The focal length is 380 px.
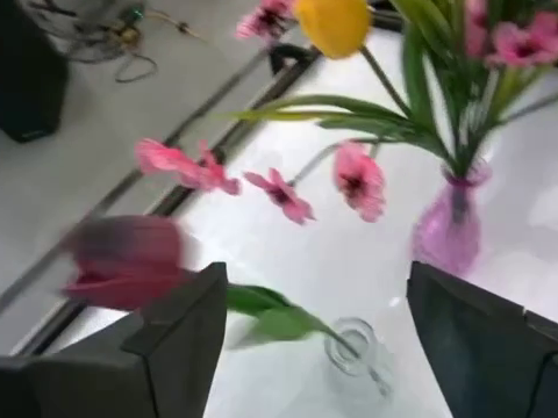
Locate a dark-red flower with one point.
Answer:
(126, 261)

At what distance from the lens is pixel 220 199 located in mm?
537

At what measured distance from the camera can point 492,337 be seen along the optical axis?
0.07 metres

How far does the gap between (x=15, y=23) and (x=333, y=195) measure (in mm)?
2508

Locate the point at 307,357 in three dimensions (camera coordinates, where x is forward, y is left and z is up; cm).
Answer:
(39.5, -3.0, -15.7)

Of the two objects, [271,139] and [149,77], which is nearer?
[271,139]

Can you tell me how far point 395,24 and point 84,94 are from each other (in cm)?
227.0

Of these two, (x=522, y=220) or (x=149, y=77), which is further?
(x=149, y=77)

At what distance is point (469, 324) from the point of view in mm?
75

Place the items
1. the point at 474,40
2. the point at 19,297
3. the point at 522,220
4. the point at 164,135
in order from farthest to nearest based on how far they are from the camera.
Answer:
the point at 164,135 → the point at 19,297 → the point at 522,220 → the point at 474,40

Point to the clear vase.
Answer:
(356, 344)

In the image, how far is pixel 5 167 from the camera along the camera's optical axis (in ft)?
7.06

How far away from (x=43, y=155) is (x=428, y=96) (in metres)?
2.38

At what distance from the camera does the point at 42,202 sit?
1.93 metres

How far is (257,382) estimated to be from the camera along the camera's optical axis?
15.45 inches

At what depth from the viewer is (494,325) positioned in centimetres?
6.8

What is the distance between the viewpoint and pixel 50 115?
2198mm

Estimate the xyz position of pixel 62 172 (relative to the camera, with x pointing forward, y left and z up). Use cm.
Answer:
(201.7, 115.5, 19.5)

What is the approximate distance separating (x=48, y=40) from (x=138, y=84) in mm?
735
